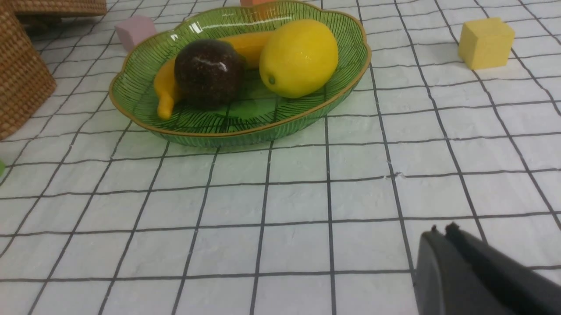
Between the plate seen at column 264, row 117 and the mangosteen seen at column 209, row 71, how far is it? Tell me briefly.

Best guess: 6.3 cm.

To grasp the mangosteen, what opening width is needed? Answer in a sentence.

It measures about 6.2 cm.

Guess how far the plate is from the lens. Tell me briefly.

36.7 cm from the camera.

